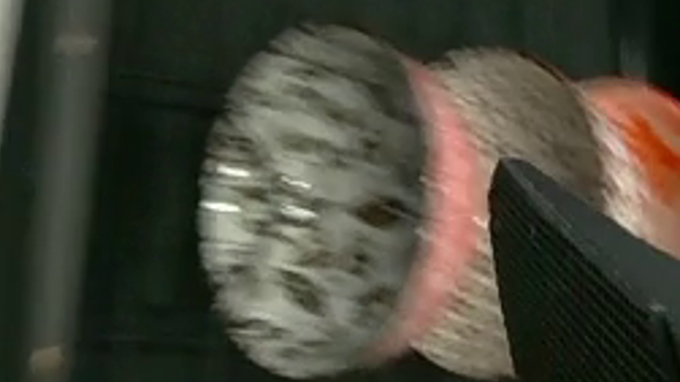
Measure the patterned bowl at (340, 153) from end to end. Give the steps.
True size ≈ 11.9 cm
Edge pixels: (335, 28), (335, 372)
Size in pixels = 372 - 28 = 344 px
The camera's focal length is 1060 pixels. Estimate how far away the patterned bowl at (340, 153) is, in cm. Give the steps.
Distance = focal length × true size / size in pixels = 1060 × 11.9 / 344 = 36.7 cm
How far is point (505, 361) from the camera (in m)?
0.359
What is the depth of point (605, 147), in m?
0.340
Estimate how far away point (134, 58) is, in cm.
40.3
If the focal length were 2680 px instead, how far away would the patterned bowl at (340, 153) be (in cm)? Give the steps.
Distance = focal length × true size / size in pixels = 2680 × 11.9 / 344 = 92.7 cm
